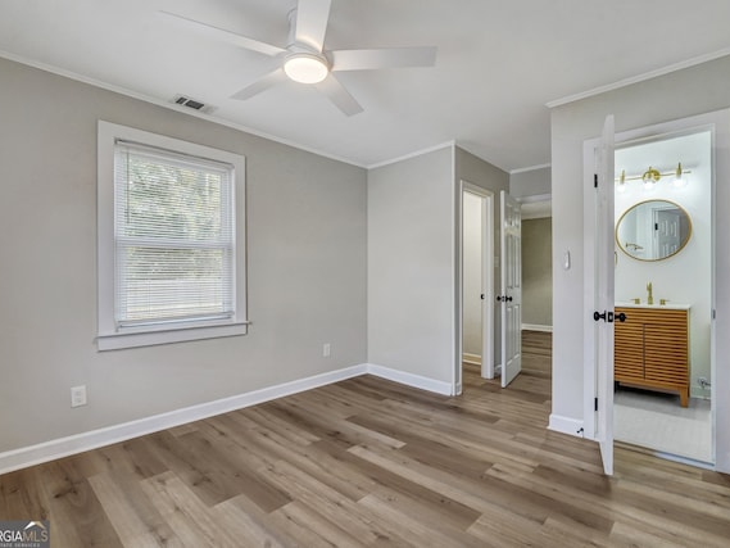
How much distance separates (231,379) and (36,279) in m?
1.56

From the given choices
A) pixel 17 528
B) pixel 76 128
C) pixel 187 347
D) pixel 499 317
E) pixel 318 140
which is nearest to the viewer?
pixel 17 528

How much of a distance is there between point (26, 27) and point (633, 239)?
5.24 meters

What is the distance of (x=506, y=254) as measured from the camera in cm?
392

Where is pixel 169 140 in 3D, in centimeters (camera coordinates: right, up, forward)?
(-153, 105, 289)

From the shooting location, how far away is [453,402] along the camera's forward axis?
3.40 metres

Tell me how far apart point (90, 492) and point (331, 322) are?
7.89 feet

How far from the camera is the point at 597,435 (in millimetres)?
2551

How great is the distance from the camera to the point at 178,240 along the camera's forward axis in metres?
2.97

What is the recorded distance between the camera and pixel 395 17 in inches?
72.7

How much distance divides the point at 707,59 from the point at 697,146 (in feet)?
5.72

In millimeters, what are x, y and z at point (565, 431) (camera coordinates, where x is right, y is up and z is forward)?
(1539, -1211, 2694)

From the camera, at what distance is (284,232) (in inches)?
143

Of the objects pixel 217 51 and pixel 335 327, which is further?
pixel 335 327

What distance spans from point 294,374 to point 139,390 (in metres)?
1.37

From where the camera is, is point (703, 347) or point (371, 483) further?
point (703, 347)

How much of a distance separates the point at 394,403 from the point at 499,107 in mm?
2726

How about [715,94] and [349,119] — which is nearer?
[715,94]

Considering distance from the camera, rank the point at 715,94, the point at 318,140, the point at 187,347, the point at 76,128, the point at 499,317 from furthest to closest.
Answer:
the point at 499,317 → the point at 318,140 → the point at 187,347 → the point at 76,128 → the point at 715,94

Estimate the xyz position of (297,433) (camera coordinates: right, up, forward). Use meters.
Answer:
(-0.52, -1.22, 2.77)

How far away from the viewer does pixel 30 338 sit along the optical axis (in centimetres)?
234

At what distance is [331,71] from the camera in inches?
78.7

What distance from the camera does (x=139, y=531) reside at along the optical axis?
1.74 m
